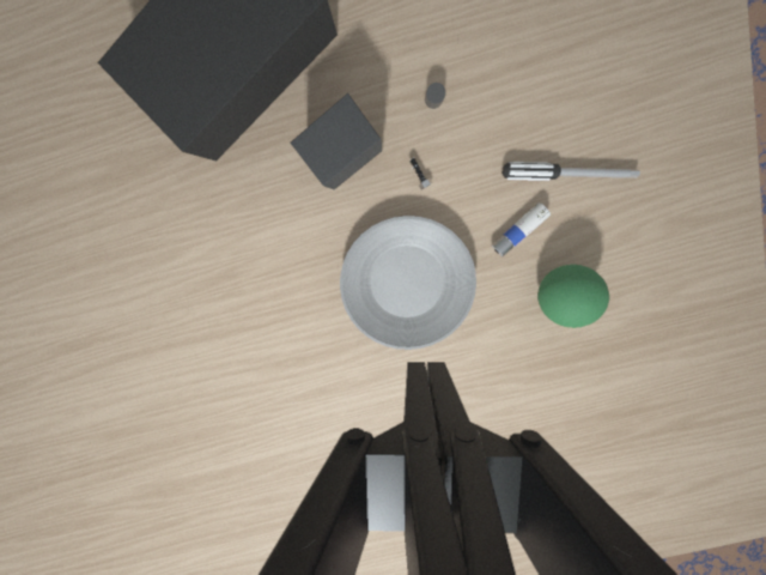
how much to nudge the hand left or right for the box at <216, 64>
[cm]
left 16.6

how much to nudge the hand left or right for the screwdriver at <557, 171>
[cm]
right 15.1

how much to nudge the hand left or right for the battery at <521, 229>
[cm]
right 11.9

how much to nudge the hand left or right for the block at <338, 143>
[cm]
left 6.3

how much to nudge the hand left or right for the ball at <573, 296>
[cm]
right 16.0

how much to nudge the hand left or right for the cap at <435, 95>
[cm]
right 2.4

